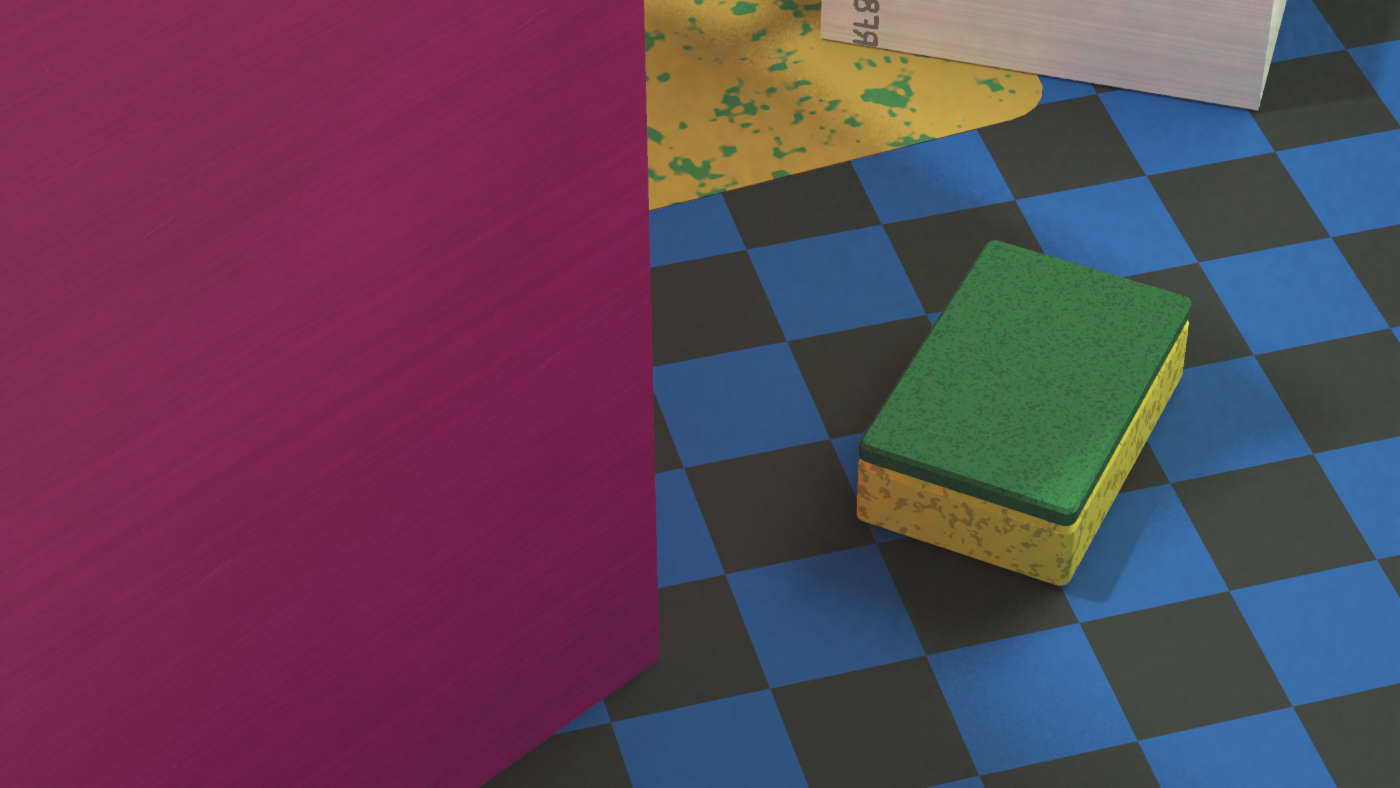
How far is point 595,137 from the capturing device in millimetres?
646

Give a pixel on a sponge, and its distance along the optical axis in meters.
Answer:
(1023, 411), 0.790 meters

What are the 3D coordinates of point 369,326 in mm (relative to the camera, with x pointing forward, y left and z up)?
(625, 65, 13)

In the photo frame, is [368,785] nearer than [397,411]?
No

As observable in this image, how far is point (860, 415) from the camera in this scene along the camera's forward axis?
83.0cm

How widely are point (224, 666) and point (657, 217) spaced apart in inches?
10.90

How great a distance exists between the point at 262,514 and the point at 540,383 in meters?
0.07

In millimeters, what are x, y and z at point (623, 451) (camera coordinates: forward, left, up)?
(711, 17, -13)

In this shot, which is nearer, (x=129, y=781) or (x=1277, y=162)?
(x=129, y=781)

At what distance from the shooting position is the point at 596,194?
2.153 ft

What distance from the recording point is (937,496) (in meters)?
0.78

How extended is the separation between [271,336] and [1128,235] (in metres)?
0.34

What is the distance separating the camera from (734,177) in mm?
901

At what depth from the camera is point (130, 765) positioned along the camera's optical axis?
25.24 inches

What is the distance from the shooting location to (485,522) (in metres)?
0.69

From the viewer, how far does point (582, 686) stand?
2.456 feet

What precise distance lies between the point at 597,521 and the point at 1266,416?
0.20 meters

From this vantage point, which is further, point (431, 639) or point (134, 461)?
point (431, 639)
